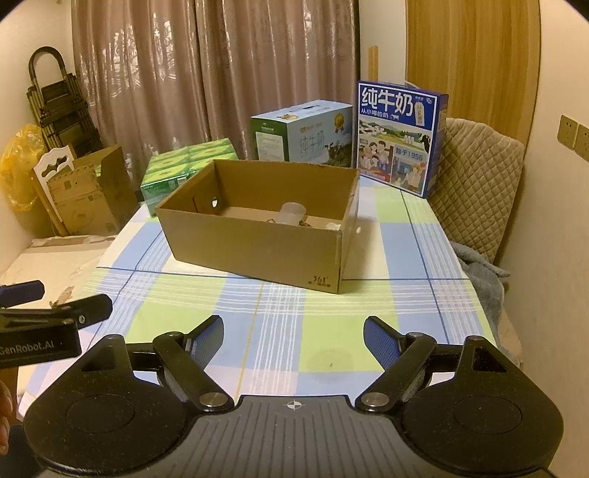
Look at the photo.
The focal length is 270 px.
In the real scene, the translucent cup at (292, 213) and the checked tablecloth at (280, 324) are separated by 27 cm, point to point.
Ranking the cardboard box at (258, 254) and the spot at pixel (373, 136) by depth, the farther comes out as the spot at pixel (373, 136).
Seen from the camera, the checked tablecloth at (280, 324) lies at a depth of 41 cm.
As for the spot at pixel (74, 317) and the translucent cup at (292, 213), the farther away is the translucent cup at (292, 213).
Relative to the camera, the spot at pixel (105, 305) sits at a depth of 16 cm.
The spot at pixel (299, 219) sits 59 cm from the camera.
Relative to the camera, the spot at pixel (278, 18) sits at a depth of 107 cm.
From the viewpoint of this photo, the spot at pixel (466, 64) is 53 cm away.
